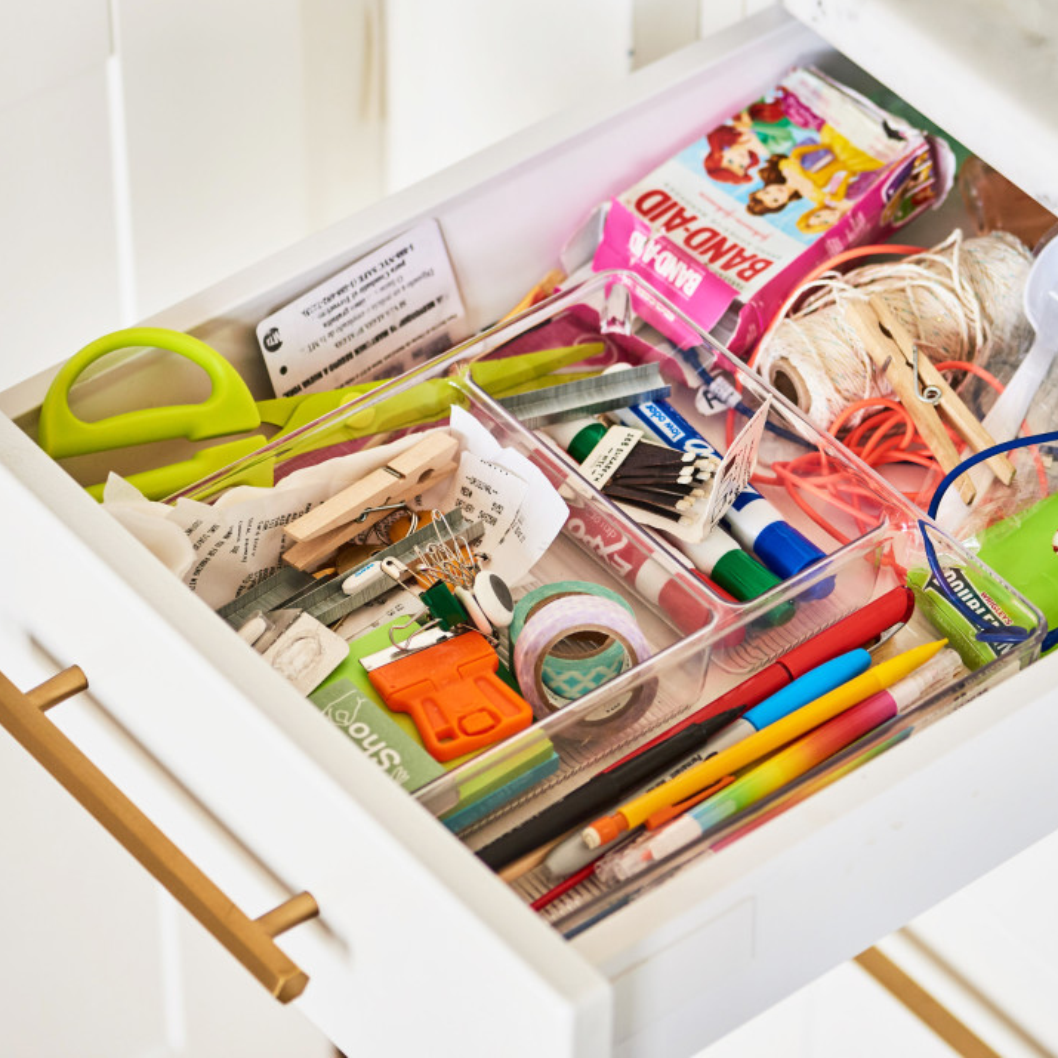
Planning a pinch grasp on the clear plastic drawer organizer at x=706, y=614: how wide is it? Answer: 8 inches.
